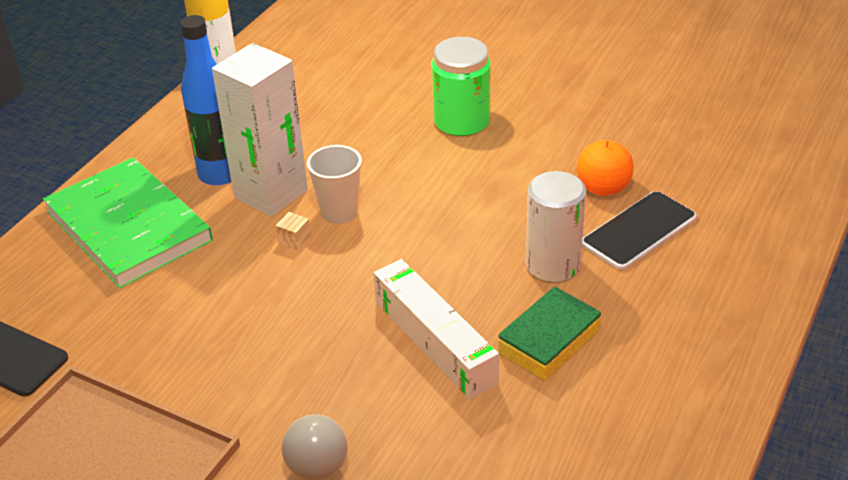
- whats closer to the camera the block at pixel (293, 231) or the spot at (767, 73)
Format: JSON
- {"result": "block at pixel (293, 231)"}
- Which of the bottle at pixel (203, 104) or the ball at pixel (314, 447) is the shorter distance from the camera? Format: JSON
- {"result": "ball"}
- The can at pixel (555, 226) vs the spot at (307, 425): is the first one nearer the camera? Format: JSON
- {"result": false}
- Need the closer of the spot at (436, 347) and the spot at (31, 145) to the camera. Format: JSON
- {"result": "spot at (436, 347)"}
- What's the straight distance from the can at pixel (555, 226) over to the spot at (767, 73)? Answer in feet. Format: JSON
- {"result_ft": 1.9}
